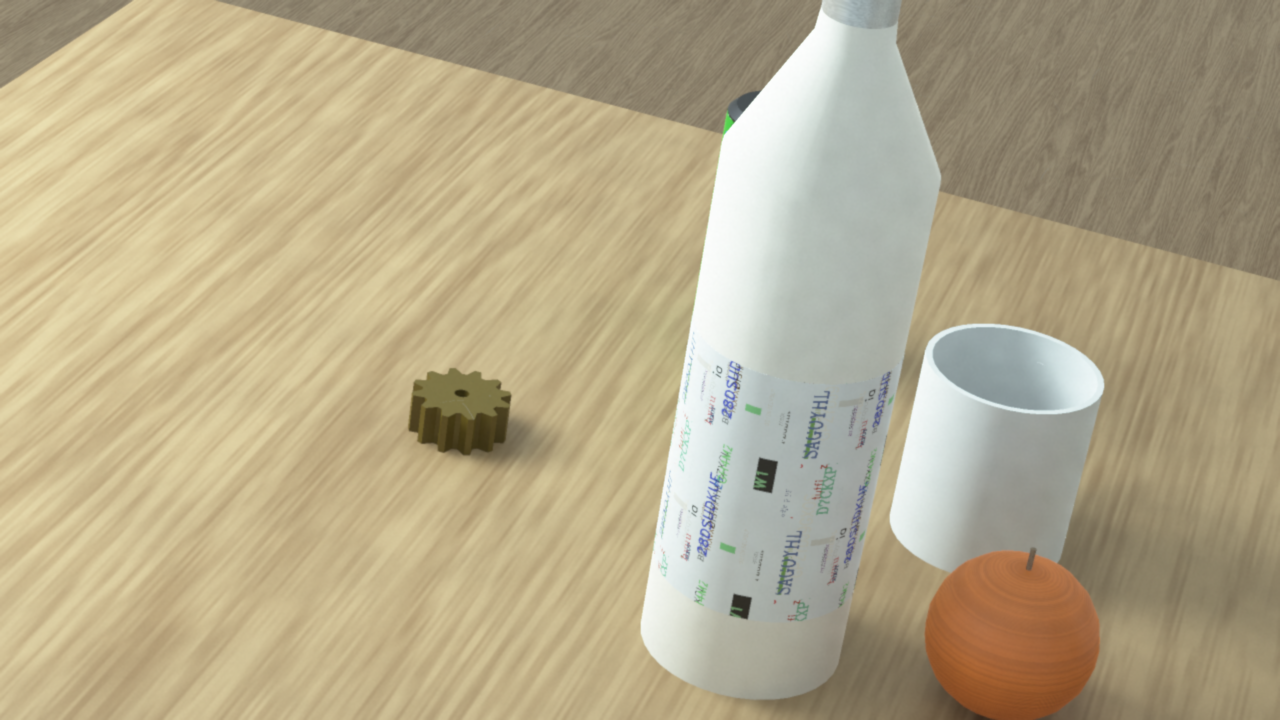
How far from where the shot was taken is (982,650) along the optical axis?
1.14 metres

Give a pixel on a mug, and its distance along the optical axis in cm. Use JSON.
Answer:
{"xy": [991, 450], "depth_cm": 123.7}

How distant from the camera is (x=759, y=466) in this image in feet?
3.63

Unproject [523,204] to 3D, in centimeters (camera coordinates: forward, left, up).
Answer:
(154.7, 6.6, 8.8)

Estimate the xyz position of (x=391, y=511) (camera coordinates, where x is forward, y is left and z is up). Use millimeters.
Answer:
(1250, 113, -69)

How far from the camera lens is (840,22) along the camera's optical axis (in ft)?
3.43

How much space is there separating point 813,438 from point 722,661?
0.12 metres

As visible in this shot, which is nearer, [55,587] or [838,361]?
[838,361]

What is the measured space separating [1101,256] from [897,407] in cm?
25.1

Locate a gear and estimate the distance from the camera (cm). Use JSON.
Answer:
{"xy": [459, 411], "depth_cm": 129.7}

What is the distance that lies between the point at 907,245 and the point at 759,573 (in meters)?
0.15

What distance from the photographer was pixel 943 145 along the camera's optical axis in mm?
3506

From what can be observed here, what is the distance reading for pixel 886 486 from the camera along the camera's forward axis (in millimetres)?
1331

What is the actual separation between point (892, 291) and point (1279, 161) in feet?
8.70

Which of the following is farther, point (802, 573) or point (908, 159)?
point (802, 573)

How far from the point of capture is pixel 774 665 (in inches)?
45.44

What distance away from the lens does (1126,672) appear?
121.9 cm

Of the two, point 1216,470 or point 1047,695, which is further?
point 1216,470

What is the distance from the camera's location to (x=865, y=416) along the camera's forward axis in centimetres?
110.6
